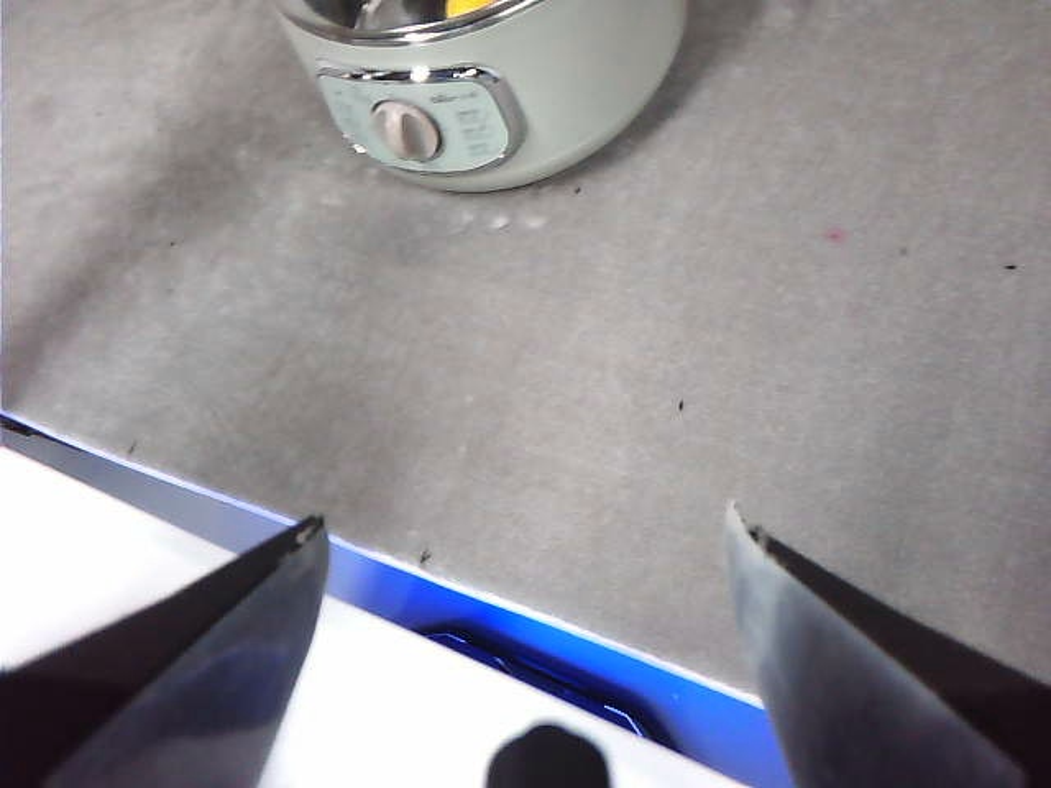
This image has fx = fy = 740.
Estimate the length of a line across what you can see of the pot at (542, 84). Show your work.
Real span ≈ 19.8 cm
Edges: (322, 96), (654, 96)
Span in the image = 654 - 322 = 332 px
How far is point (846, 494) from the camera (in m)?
0.363
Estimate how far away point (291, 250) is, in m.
0.506
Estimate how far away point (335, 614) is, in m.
0.398
